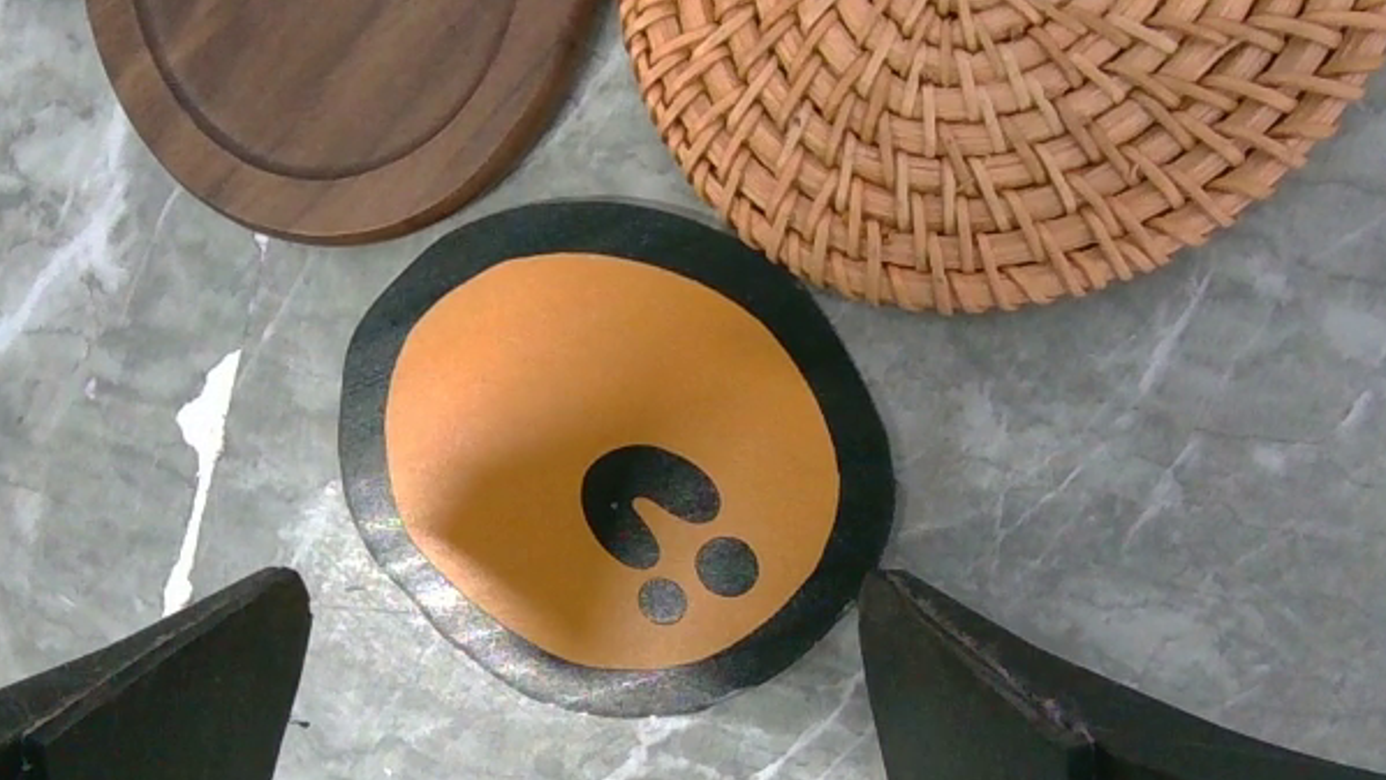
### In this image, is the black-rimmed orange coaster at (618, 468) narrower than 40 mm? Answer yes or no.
No.

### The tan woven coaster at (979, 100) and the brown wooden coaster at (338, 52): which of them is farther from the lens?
brown wooden coaster

